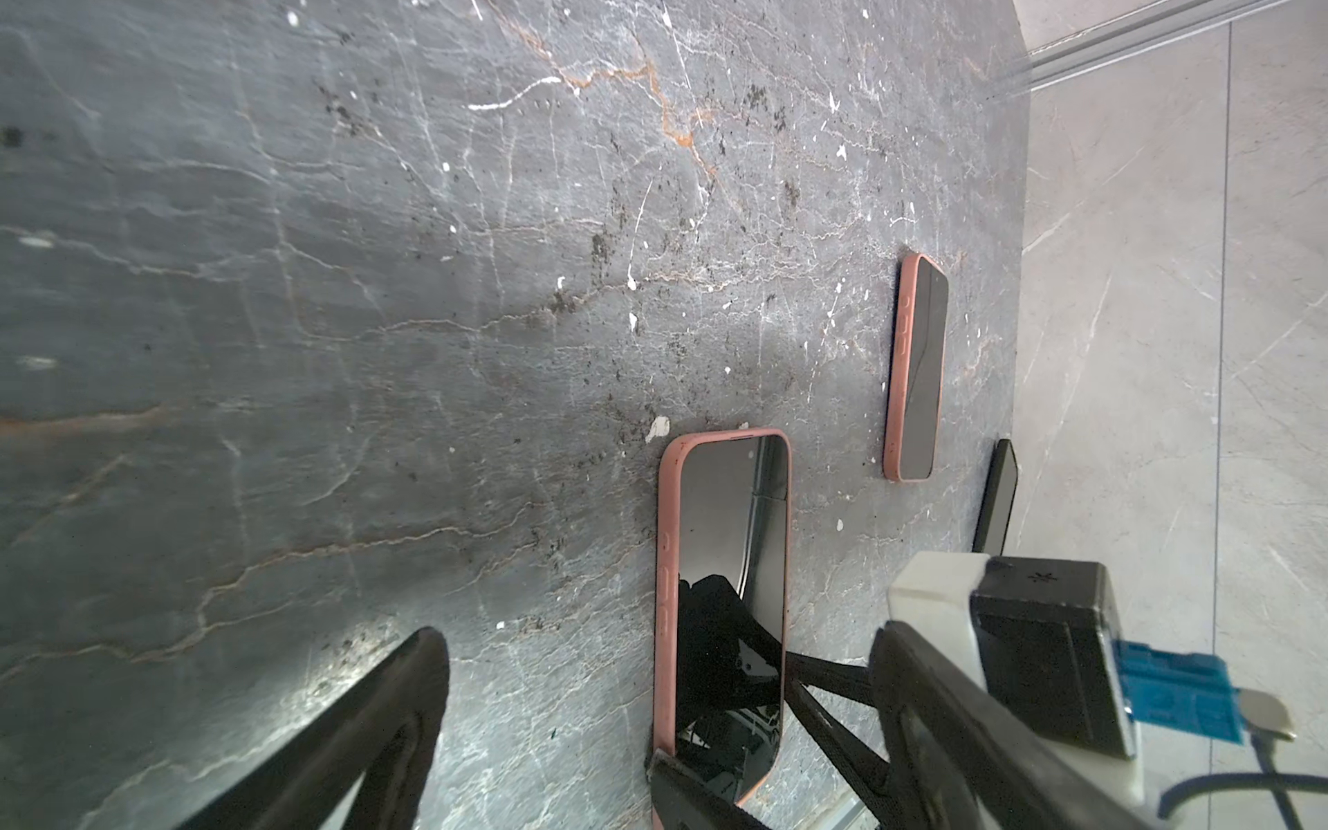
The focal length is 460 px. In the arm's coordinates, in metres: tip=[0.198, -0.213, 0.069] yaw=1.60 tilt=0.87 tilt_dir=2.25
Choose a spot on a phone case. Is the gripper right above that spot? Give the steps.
Phone case: pixel (666, 517)
Going straight down, the gripper lands at: (519, 582)
Gap right in the picture ≈ 0.056 m
Gap up in the picture ≈ 0.009 m
Picture right, in the arm's axes = (cos(yaw), sin(yaw)) = (cos(1.60), sin(1.60)) = (-0.029, 1.000)
Picture up, in the arm's axes = (-sin(yaw), cos(yaw)) = (-1.000, -0.029)
Move = gap right × picture right + gap up × picture up = 0.056 × (-0.029, 1.000) + 0.009 × (-1.000, -0.029) = (-0.011, 0.056) m
Goal = tip + move = (0.198, -0.213) + (-0.011, 0.056) = (0.187, -0.157) m
Distance to move = √((-0.011)² + 0.056²) = 0.057 m
Lined up (within 0.02 m)? 0.057 ≥ 0.02, so no
